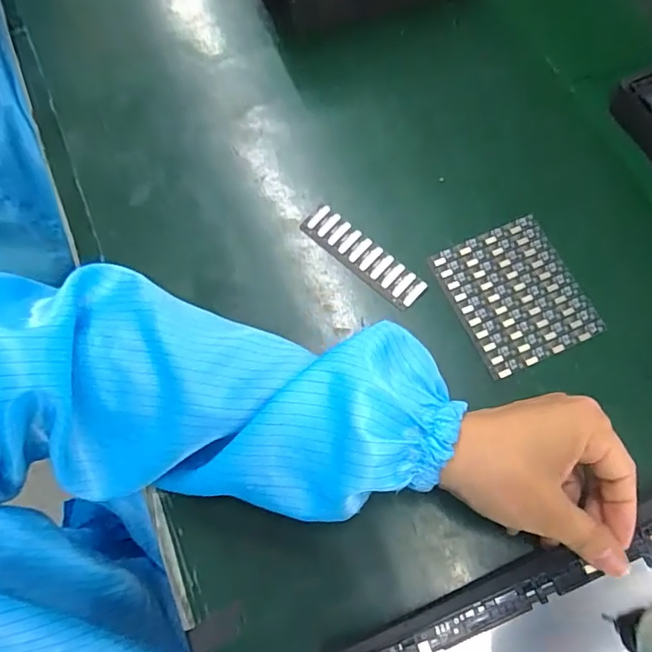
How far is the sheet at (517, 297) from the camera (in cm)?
34.6
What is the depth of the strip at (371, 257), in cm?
35.5
